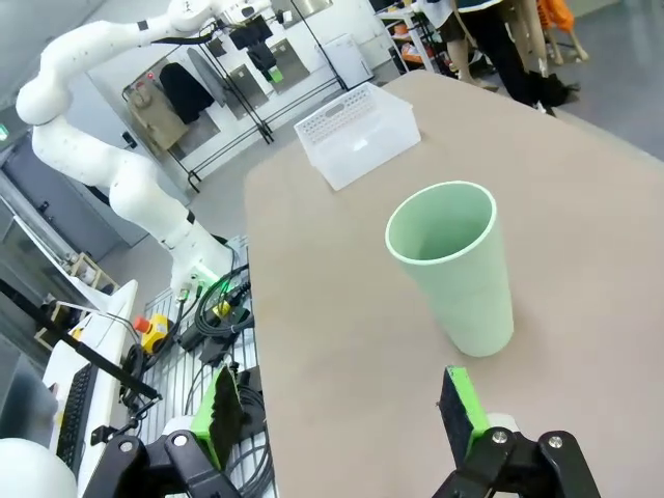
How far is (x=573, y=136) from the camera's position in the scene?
1.556 feet

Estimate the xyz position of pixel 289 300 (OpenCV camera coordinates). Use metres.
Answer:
(-0.066, 0.055, 0.551)

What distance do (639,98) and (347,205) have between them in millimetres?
2193

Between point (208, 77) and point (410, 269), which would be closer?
point (410, 269)

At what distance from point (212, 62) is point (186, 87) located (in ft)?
1.196

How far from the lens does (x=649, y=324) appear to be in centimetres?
26.2

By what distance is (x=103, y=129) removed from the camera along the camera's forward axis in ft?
10.024

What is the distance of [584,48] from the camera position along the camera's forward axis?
7.054ft

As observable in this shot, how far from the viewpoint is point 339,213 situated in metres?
0.642

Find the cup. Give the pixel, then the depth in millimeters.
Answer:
(453,265), 244 millimeters

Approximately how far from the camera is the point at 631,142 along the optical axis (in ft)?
4.630

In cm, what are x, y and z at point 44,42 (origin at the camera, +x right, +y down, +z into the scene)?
(-266.7, -203.0, 225.6)

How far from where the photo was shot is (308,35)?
3421 millimetres

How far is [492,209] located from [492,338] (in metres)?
0.127

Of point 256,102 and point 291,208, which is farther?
point 256,102

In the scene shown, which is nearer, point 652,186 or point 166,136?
point 652,186

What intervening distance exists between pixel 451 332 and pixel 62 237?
16.952ft

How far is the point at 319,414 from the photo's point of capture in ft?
1.294
